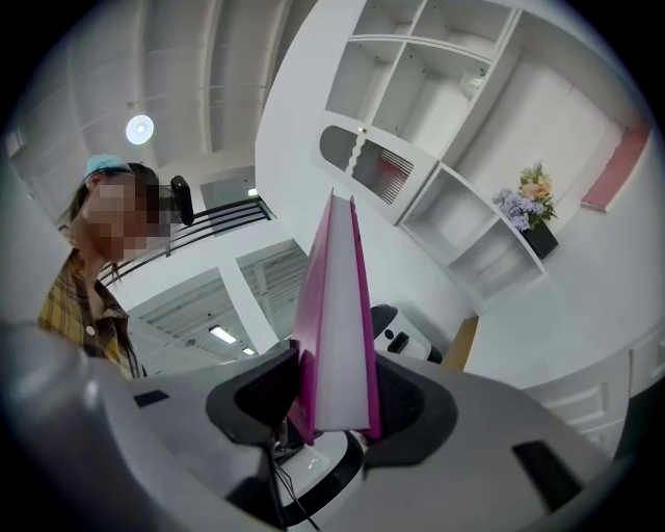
Operator: What depth does the camera see the spot at [392, 376] at? Round it.
Robot: 7 centimeters
Operator: What depth does the camera see the spot at [369, 216] at? Round it.
Robot: 37 centimeters
Operator: What depth does the camera see the spot at [437, 375] at? Round it.
Robot: 6 centimeters
Operator: What depth does the camera see the spot at [346, 404] at? Round it.
Robot: 6 centimeters
Operator: What depth does the camera see the spot at [426, 261] at? Round it.
Robot: 31 centimeters
Operator: What depth does the camera see the spot at [360, 402] at? Round it.
Robot: 6 centimeters
Operator: Measure how far the spot at [360, 402] and the spot at [392, 376] are from each other. Round it.
Robot: 2 centimeters
